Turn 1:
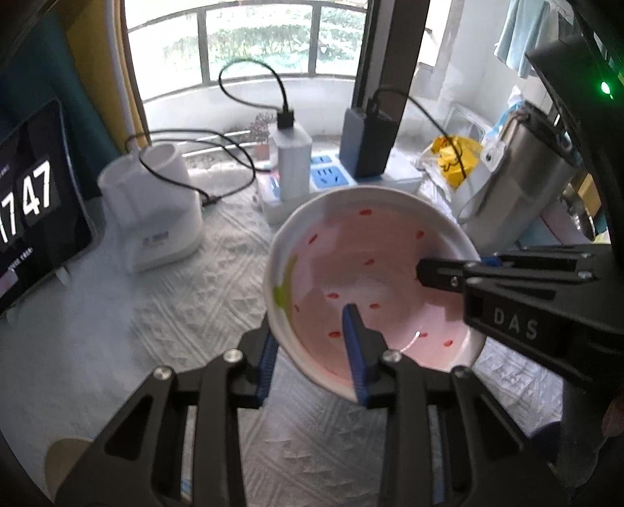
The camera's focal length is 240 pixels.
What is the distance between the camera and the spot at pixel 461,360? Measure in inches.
3.7 in
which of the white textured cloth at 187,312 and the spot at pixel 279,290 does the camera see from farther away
the white textured cloth at 187,312
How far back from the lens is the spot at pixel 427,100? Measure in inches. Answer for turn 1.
62.5 in
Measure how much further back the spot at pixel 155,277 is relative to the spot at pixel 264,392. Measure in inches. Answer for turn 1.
4.1 in
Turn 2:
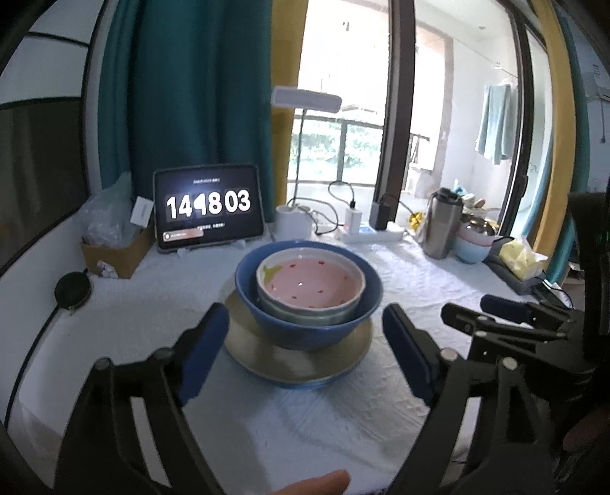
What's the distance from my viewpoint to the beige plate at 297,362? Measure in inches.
9.4 in
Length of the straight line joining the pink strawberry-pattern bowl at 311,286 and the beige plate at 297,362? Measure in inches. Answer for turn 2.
3.8 in
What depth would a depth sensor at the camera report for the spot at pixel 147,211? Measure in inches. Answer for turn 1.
7.0 in
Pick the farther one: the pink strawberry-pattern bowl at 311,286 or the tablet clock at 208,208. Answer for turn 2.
the tablet clock
